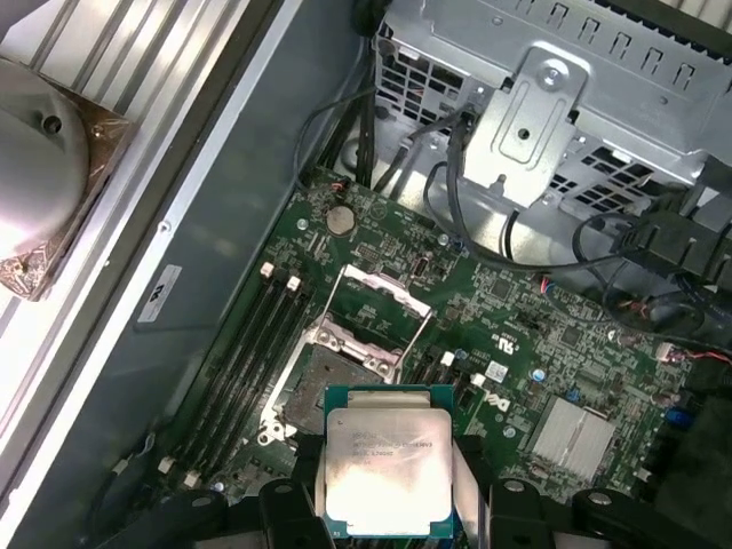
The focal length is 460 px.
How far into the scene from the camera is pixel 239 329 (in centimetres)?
31.8

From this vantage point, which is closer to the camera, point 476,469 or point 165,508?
point 165,508

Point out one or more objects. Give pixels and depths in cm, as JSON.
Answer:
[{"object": "socket", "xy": [315, 383], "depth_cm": 31.4}, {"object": "cpu cover", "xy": [372, 315], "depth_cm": 31.9}]

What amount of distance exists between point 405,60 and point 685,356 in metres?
0.275

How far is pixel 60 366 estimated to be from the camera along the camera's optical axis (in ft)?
0.562

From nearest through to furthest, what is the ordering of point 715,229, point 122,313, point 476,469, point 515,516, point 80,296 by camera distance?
point 515,516 → point 476,469 → point 122,313 → point 715,229 → point 80,296

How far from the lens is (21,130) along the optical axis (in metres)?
0.292

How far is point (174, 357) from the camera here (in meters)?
0.269

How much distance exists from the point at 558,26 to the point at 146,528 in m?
0.288

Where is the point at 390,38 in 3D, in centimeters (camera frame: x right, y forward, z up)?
(1.5, 25.4, 13.6)

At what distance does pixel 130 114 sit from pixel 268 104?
21.1 centimetres

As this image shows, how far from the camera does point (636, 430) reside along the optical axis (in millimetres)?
310

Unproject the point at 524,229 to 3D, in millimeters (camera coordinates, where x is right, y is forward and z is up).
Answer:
(119, 334, 37)

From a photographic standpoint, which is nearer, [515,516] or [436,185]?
[515,516]

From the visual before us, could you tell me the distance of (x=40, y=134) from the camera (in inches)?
12.04

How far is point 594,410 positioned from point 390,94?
0.257 meters

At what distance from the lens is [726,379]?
0.286 m

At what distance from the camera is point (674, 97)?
0.795 feet
